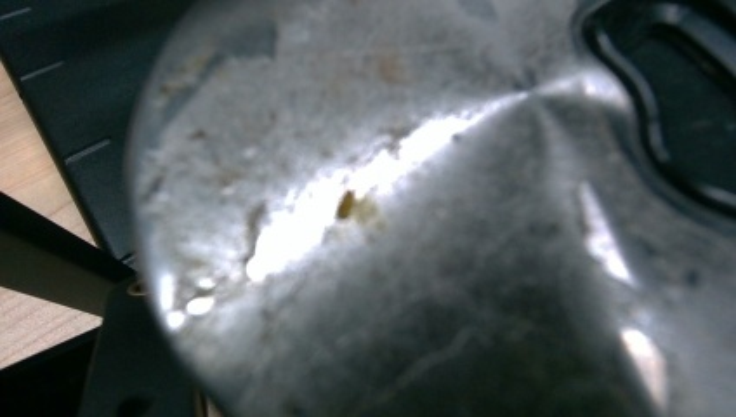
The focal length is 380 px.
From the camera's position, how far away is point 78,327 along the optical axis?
3.99 inches

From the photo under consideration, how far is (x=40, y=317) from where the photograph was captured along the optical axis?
4.14 inches

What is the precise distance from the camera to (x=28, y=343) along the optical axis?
10.2cm

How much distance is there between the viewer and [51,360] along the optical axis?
0.080m

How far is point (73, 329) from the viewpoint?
0.338 ft

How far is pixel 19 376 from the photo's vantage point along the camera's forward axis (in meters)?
0.078
